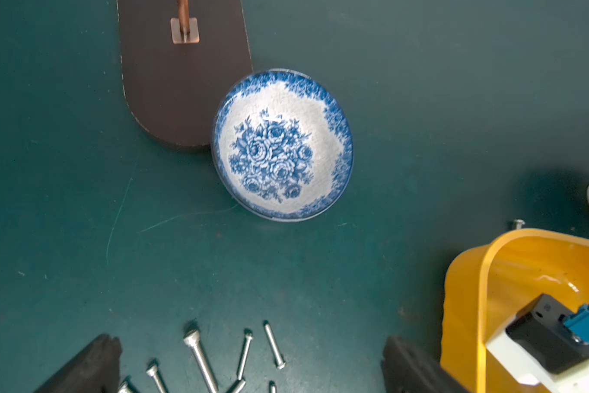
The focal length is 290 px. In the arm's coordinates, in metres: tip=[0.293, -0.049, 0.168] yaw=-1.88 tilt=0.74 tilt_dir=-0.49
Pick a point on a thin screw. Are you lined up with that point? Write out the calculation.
Thin screw: pixel (269, 333)
Spot straight below the gripper: (223, 303)
Gap right in the image: about 0.039 m
Gap up in the image: about -0.023 m
Image right, in the arm's axes = (cos(yaw), sin(yaw)) = (cos(-1.88), sin(-1.88)) = (-0.304, -0.953)
Image up, in the arm's axes = (-sin(yaw), cos(yaw)) = (0.953, -0.304)
Move = gap right * image right + gap up * image up = 0.039 * (-0.304, -0.953) + (-0.023) * (0.953, -0.304) = (-0.034, -0.030) m
Goal = tip + move = (0.293, -0.049) + (-0.034, -0.030) = (0.259, -0.079) m
Length of the move = sqrt((-0.034)^2 + (-0.030)^2) = 0.045 m
Lined up (within 0.02 m)? 0.045 >= 0.02, so no
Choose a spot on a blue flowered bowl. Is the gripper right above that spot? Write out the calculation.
Blue flowered bowl: pixel (281, 149)
Spot straight below the gripper: (223, 303)
Gap right in the image: about 0.051 m
Gap up in the image: about 0.127 m
Image right, in the arm's axes = (cos(yaw), sin(yaw)) = (cos(-1.88), sin(-1.88)) = (-0.304, -0.953)
Image up, in the arm's axes = (-sin(yaw), cos(yaw)) = (0.953, -0.304)
Move = gap right * image right + gap up * image up = 0.051 * (-0.304, -0.953) + 0.127 * (0.953, -0.304) = (0.106, -0.087) m
Goal = tip + move = (0.293, -0.049) + (0.106, -0.087) = (0.399, -0.136) m
Length of the move = sqrt(0.106^2 + (-0.087)^2) = 0.137 m
Lined up (within 0.02 m)? 0.137 >= 0.02, so no
